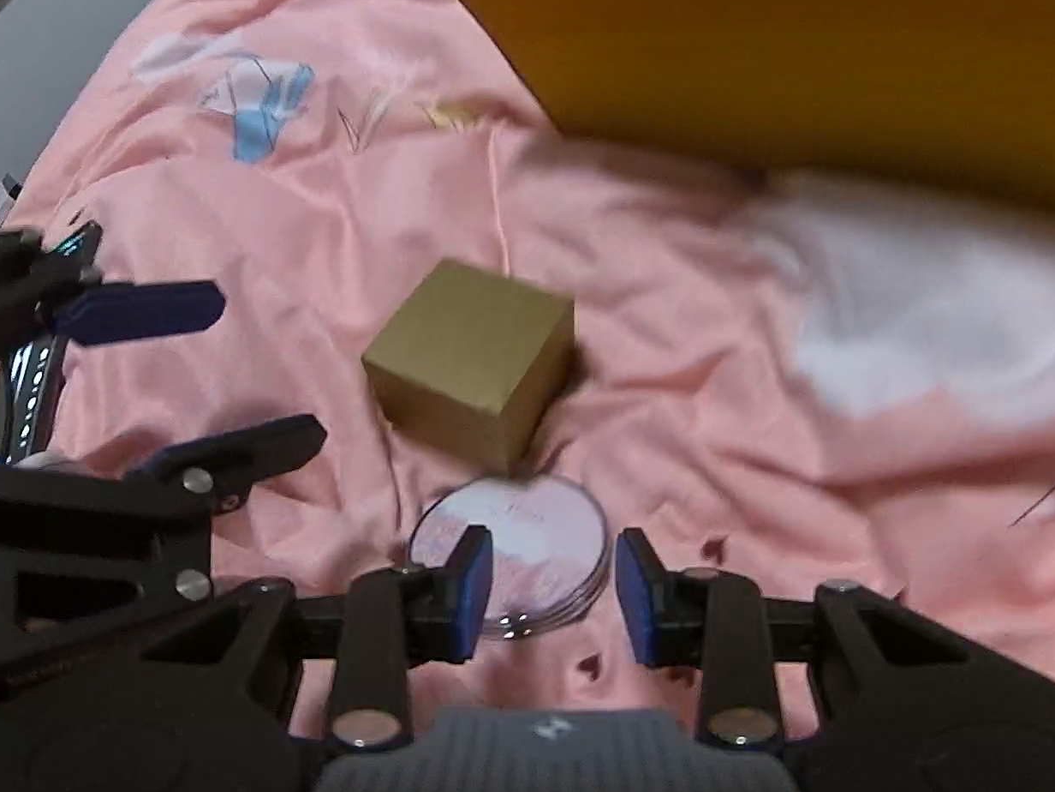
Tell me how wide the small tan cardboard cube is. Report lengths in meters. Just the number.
0.069

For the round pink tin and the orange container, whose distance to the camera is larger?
round pink tin

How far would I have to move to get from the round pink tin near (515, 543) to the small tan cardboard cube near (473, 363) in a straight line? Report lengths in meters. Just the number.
0.064

